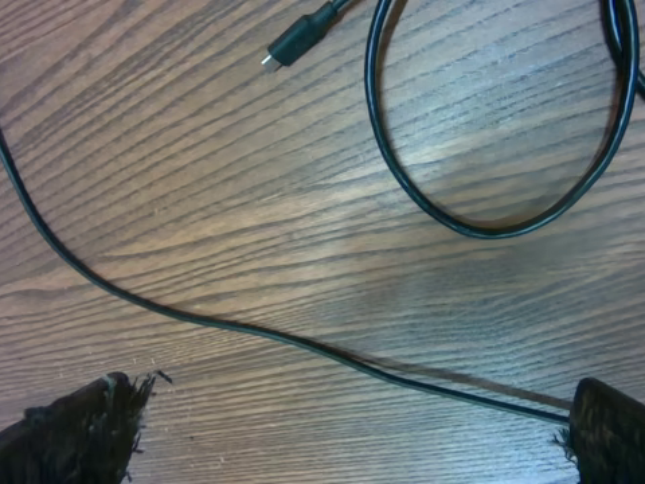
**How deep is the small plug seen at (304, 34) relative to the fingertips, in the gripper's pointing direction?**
The small plug seen at (304, 34) lies ahead of the gripper tips, along the gripper axis, by 0.139 metres.

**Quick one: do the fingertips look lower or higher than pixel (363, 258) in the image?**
In the image, the fingertips appear lower than pixel (363, 258).

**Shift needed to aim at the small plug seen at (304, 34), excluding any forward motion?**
In its own frame, the gripper should go toward the small plug seen at (304, 34) by 0.026 metres left and 0.074 metres up.

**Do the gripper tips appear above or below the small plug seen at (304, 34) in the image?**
In the image, the gripper tips are below the small plug seen at (304, 34).

